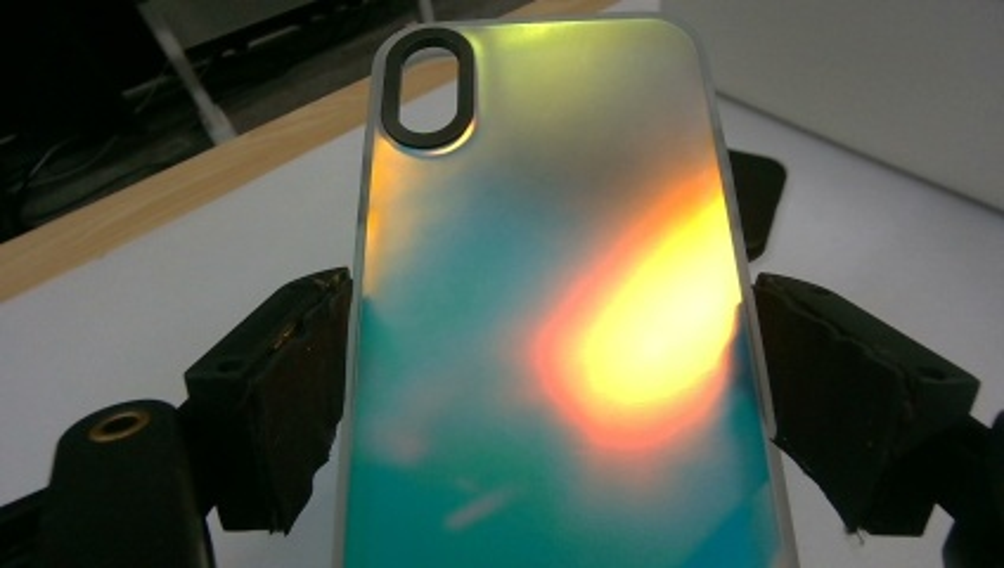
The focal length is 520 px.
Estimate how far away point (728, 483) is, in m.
0.076
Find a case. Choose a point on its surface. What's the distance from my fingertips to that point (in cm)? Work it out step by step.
Where the fingertips would meet: pixel (549, 314), depth ≈ 11.2 cm
Case: pixel (545, 330), depth ≈ 8.1 cm
Forward = object depth − fingertip depth = 8.1 − 11.2 = -3.1 cm
Right of the fingertips ≈ -0.3 cm
Down from the fingertips ≈ 0.1 cm
Distance = √(forward² + right² + down²) = √((-3.1)² + (-0.3)² + 0.1²) = 3.1 cm
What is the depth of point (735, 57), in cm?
30.9
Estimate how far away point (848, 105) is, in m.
0.272
